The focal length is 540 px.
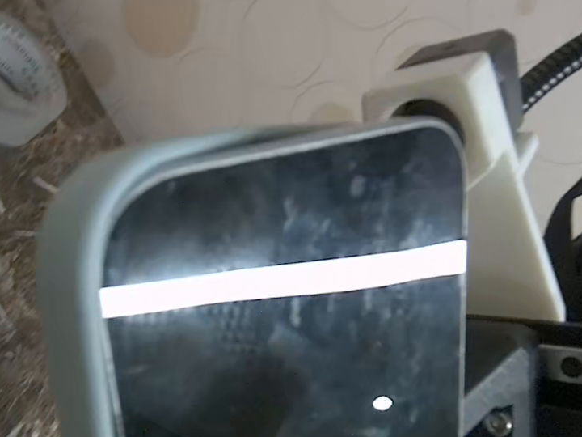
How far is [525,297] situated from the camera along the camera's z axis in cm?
17.7

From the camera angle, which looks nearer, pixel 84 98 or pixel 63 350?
pixel 63 350

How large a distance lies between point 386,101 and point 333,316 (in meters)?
0.094

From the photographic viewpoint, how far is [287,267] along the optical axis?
0.072m

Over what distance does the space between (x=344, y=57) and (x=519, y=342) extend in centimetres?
53.0

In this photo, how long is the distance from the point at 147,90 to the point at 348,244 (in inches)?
26.21

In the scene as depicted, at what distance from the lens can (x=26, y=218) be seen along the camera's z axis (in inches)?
16.95

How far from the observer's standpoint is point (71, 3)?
0.686 m

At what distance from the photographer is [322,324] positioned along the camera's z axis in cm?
7.7

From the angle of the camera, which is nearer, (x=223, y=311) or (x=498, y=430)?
(x=223, y=311)

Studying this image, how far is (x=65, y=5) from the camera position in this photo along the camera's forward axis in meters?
0.688

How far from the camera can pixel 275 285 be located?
0.234 feet

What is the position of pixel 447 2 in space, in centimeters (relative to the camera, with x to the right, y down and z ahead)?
(15.8, -20.9, 61.2)

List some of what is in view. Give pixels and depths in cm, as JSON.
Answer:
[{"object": "tape roll", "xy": [0, 89], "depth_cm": 41.1}]

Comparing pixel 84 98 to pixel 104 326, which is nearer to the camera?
pixel 104 326

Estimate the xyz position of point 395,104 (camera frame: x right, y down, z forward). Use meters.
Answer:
(0.028, -0.029, 0.157)

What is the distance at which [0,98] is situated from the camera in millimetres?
415
